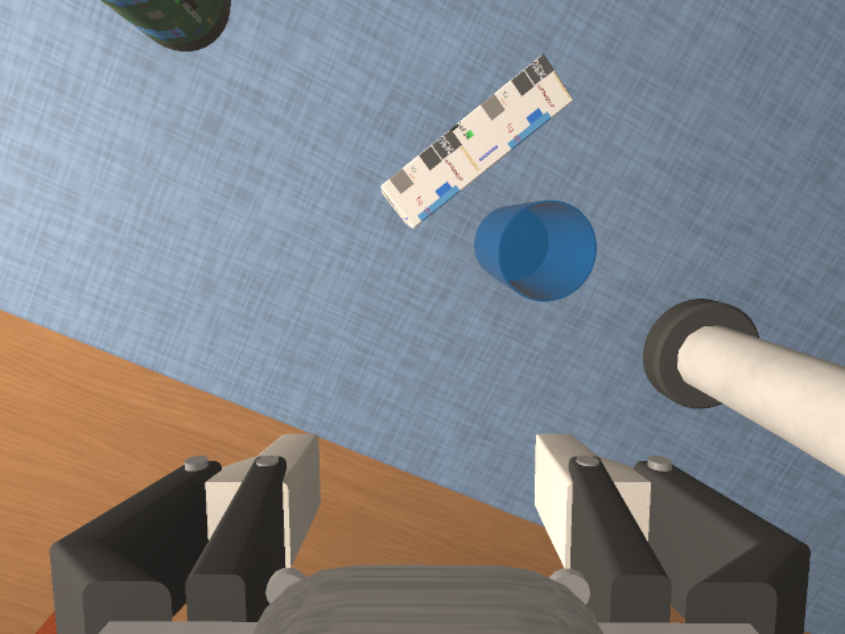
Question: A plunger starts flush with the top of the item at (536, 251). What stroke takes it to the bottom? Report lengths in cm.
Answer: ~8.1 cm

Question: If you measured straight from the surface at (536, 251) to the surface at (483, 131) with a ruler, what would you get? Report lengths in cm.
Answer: ~12.4 cm

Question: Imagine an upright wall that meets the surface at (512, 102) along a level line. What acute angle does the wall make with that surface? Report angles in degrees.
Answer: ~90°

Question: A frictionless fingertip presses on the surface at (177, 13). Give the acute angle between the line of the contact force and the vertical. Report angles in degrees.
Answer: ~90°

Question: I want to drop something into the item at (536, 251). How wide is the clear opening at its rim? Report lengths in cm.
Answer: ~5.9 cm

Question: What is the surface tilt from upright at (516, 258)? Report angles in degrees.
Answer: ~90°

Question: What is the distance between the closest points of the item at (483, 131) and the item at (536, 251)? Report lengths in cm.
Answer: ~3.0 cm

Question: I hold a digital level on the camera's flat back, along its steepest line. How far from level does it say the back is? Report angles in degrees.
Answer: ~13°

